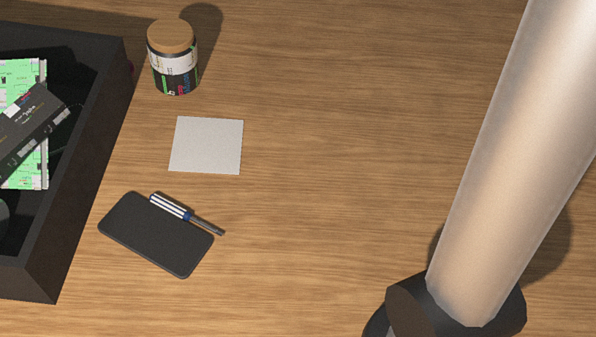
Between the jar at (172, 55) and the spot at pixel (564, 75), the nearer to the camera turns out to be the spot at pixel (564, 75).
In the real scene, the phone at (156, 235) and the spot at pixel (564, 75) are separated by 58 cm, point to point.
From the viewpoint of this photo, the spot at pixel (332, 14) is 104 cm away.
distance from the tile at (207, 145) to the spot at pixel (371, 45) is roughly 40 cm
